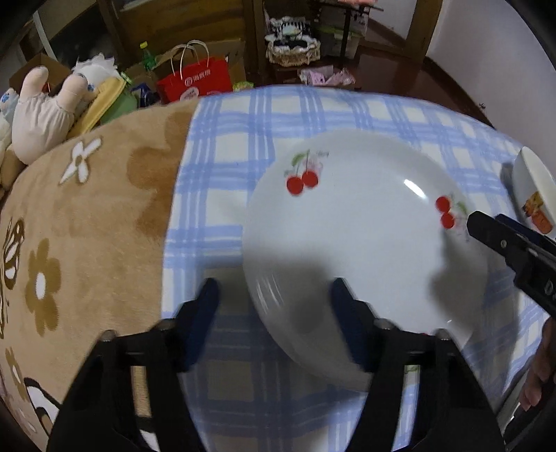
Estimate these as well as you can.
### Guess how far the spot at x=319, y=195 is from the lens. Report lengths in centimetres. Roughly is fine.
That's 16 cm.

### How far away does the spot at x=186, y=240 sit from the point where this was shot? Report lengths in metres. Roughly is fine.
0.14 m or so.

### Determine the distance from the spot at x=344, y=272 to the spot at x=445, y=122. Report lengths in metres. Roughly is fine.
Best guess: 0.23 m.

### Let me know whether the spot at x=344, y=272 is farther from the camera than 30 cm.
no

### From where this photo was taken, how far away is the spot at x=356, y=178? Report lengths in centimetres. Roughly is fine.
Maybe 16 cm.

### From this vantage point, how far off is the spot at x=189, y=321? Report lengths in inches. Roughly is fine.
Looks like 3 in.

